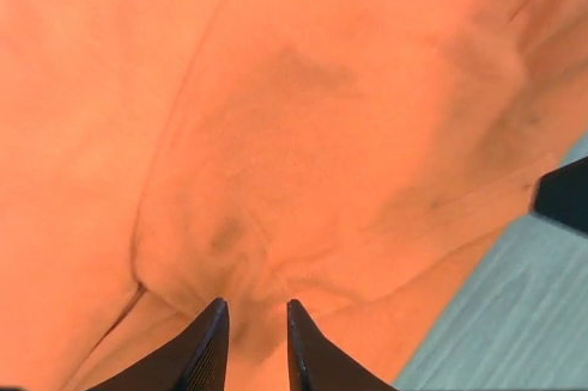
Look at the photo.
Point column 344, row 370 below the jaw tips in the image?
Yes.

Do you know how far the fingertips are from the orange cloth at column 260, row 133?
Around 7.1 cm, I'd say.

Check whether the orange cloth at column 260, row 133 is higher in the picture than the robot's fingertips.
Yes.

